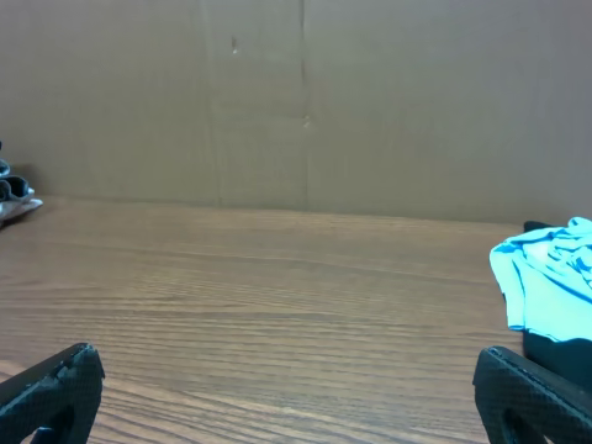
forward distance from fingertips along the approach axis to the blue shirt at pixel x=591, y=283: 28 cm.
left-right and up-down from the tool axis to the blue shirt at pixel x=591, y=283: Right: 31 cm / down: 16 cm.
